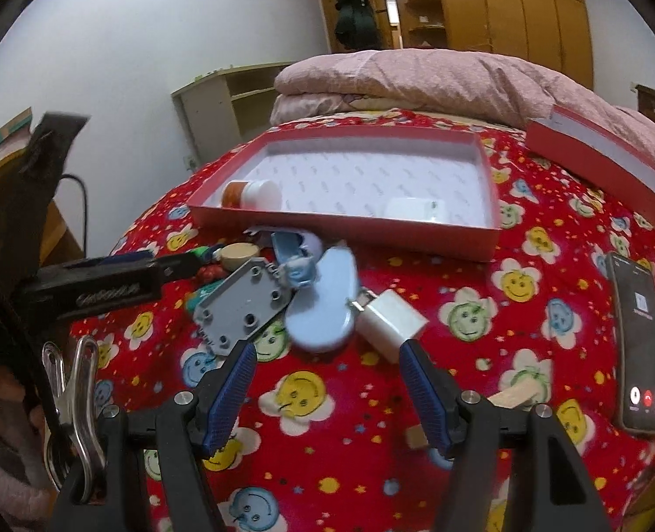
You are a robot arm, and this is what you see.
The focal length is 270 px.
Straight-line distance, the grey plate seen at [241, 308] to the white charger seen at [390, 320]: 0.098 m.
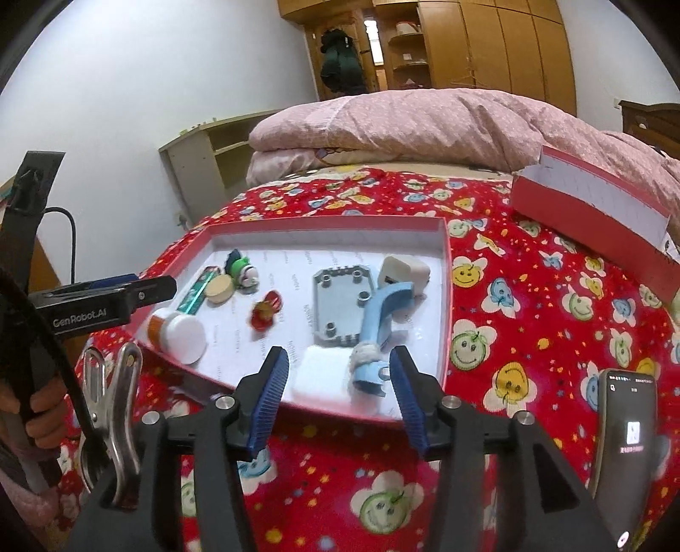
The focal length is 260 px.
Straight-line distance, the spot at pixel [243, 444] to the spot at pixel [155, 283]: 0.150 m.
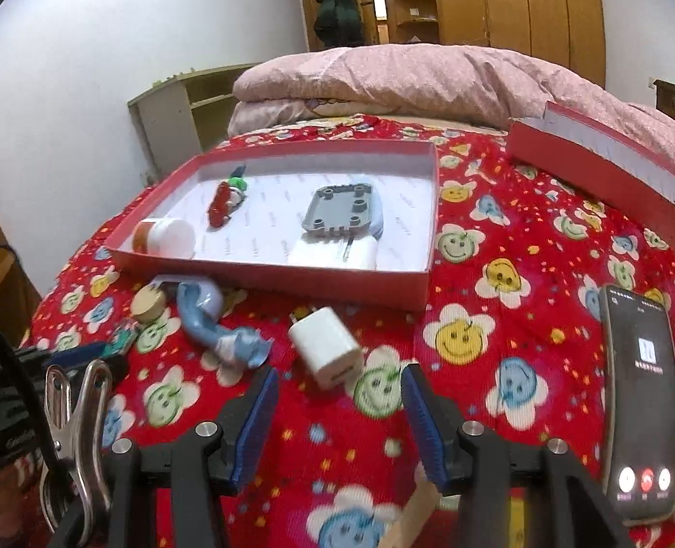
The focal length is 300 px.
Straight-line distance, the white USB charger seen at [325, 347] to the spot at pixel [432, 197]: 0.166 m.
